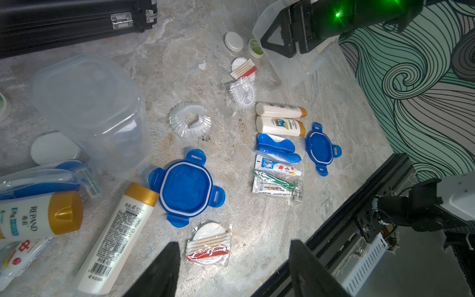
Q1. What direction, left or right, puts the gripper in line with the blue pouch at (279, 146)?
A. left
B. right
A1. B. right

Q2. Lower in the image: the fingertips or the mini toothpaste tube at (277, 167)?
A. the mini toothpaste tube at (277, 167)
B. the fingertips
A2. B. the fingertips

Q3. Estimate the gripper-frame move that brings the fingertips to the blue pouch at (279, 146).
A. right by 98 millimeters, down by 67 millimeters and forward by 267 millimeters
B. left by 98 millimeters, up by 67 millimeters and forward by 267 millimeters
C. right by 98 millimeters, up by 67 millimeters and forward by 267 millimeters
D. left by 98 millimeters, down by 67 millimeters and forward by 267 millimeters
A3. A. right by 98 millimeters, down by 67 millimeters and forward by 267 millimeters

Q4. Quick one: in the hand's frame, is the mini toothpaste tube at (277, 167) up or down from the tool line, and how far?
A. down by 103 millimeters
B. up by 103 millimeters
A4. A. down by 103 millimeters

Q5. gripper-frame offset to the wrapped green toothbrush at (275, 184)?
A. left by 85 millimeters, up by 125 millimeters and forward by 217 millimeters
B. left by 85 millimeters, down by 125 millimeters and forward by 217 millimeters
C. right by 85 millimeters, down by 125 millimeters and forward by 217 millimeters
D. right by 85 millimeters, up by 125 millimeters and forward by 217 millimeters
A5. C. right by 85 millimeters, down by 125 millimeters and forward by 217 millimeters

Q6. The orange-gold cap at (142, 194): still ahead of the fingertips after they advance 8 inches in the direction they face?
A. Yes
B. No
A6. B. No

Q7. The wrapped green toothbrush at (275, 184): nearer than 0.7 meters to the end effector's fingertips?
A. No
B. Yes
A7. B. Yes

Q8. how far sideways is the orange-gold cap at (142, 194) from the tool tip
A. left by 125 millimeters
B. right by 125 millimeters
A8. A. left by 125 millimeters

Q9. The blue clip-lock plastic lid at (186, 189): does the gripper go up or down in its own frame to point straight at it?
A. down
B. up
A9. A. down

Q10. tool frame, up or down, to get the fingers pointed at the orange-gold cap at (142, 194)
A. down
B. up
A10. A. down

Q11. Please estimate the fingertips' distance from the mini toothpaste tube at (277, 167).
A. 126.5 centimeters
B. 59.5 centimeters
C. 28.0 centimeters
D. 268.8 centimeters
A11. C. 28.0 centimeters

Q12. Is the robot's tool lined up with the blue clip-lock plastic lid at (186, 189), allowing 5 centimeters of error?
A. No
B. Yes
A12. A. No

